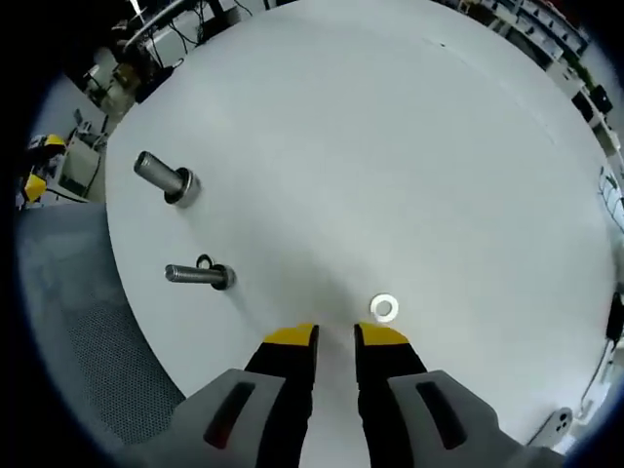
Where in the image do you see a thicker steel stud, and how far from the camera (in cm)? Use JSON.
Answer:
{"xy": [165, 175], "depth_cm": 11.7}

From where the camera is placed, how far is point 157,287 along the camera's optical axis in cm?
15.0

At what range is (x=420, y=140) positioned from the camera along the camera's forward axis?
0.16 metres

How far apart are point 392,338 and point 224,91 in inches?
12.14

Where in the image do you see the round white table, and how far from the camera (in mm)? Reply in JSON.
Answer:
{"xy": [390, 146], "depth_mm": 158}

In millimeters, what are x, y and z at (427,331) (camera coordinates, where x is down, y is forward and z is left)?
(70, 126, -73)

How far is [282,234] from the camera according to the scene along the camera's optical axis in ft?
0.49

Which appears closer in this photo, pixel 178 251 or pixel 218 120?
pixel 178 251

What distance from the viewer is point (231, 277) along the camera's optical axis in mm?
135

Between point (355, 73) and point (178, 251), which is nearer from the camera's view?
point (178, 251)

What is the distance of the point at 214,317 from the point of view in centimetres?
14.0

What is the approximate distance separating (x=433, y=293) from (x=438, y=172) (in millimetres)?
98

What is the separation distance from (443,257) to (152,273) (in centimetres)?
26.7

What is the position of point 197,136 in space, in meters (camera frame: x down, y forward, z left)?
(-0.111, 0.182, 0.147)

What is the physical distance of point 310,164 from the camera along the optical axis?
0.524 ft

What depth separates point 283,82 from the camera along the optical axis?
18.8 cm

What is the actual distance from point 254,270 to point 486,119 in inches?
11.42

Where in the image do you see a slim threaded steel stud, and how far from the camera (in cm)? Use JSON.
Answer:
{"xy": [196, 276], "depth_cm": 9.9}

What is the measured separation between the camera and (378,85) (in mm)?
176
